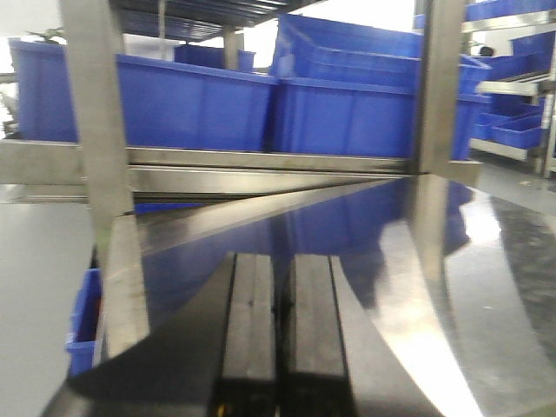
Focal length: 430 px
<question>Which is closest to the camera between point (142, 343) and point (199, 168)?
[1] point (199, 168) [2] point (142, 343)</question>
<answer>[2] point (142, 343)</answer>
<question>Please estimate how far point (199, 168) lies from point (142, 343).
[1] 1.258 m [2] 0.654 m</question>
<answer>[2] 0.654 m</answer>
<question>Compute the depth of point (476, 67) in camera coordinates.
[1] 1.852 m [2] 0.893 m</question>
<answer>[2] 0.893 m</answer>
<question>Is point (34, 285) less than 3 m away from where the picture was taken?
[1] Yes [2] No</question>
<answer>[1] Yes</answer>
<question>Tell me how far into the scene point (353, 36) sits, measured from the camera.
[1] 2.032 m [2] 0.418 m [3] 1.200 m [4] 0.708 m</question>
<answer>[3] 1.200 m</answer>
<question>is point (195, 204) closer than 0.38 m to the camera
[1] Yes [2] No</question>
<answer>[2] No</answer>
